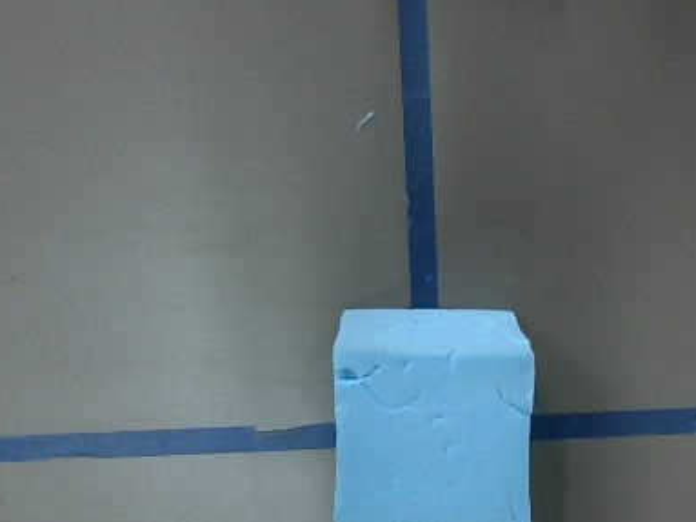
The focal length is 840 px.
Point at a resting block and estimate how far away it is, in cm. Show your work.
Position in the image: (431, 382)
Edges: (337, 429), (527, 429)
Apparent size = 527 - 337 = 190 px
Real size ≈ 5.6 cm
Depth = focal length × real size / apparent size = 840 × 5.6 / 190 = 24.8 cm
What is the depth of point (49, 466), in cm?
31.3
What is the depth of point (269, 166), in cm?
29.3
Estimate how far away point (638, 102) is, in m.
0.291
